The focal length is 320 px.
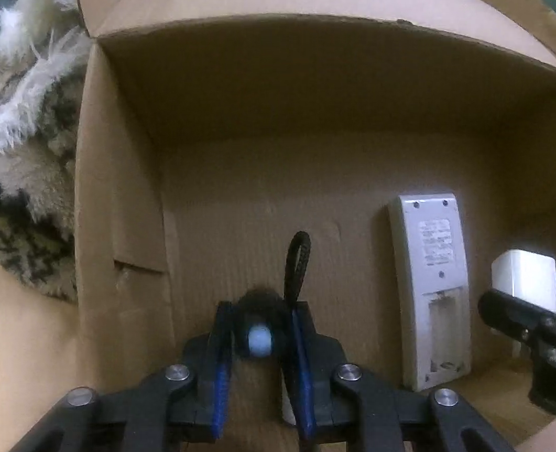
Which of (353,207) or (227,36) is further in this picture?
(353,207)

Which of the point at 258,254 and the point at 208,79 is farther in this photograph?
the point at 258,254

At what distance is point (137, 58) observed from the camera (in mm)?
108

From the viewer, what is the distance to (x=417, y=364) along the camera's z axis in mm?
167

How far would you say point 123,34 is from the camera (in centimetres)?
9.5

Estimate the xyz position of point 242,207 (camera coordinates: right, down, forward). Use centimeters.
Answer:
(-2.1, -1.1, 19.3)

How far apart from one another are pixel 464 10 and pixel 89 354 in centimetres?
25.6

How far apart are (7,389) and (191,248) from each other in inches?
7.09

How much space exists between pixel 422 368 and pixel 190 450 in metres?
0.145

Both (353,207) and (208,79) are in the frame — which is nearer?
(208,79)

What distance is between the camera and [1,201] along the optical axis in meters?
0.138

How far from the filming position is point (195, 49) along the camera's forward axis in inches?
4.38

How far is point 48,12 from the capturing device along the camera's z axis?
13.4cm

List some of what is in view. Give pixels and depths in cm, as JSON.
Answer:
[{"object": "black flashlight", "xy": [260, 331], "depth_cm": 10.1}, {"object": "white charger plug", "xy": [525, 278], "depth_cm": 13.3}, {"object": "furry black-and-white blanket", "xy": [20, 152], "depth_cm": 14.5}, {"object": "white remote", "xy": [433, 282], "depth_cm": 17.7}, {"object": "open cardboard box", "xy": [119, 162], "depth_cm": 11.5}]

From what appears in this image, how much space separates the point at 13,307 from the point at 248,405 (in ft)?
0.616

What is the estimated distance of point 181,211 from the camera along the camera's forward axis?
0.188 meters

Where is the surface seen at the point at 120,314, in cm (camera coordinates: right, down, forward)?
(-5.5, 3.1, 10.0)

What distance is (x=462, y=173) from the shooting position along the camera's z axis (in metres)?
0.216
